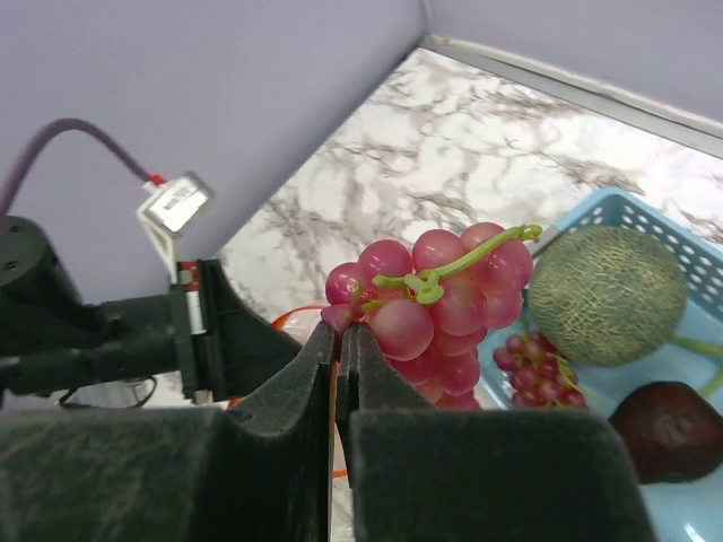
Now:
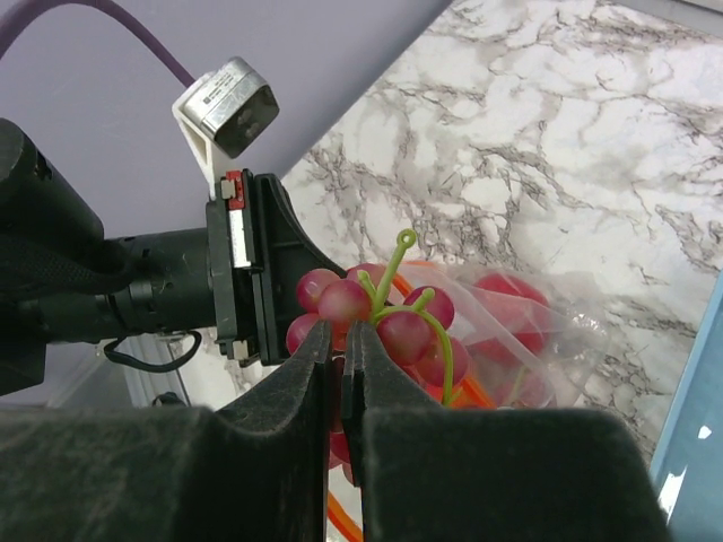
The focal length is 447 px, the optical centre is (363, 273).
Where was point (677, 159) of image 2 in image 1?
[567, 201]
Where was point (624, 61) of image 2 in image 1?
[524, 126]
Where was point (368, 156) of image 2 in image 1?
[321, 205]
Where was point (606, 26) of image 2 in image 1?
[509, 99]
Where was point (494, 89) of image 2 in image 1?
[425, 148]
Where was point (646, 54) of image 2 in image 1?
[540, 121]
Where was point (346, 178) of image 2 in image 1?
[301, 225]
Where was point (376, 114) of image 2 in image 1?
[327, 169]
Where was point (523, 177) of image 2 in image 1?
[451, 219]
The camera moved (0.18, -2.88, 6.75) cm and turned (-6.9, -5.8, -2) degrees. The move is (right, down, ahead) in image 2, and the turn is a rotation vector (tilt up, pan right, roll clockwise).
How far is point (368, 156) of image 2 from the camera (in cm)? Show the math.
Match in image 1: (321, 205)
Lens distortion: small
With the camera's turn undone = (321, 205) rotated by (6.9, 5.8, 2) degrees = (369, 148)
Disparity in y = 148 - 156 = -8 px, too small to triangulate
Depth by eye ≈ 58.7 cm
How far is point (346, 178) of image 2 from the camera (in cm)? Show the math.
Match in image 1: (301, 225)
Lens distortion: small
With the camera's turn undone = (301, 225) rotated by (6.9, 5.8, 2) degrees = (349, 169)
Disparity in y = 169 - 178 = -9 px, too small to triangulate
Depth by eye ≈ 59.3 cm
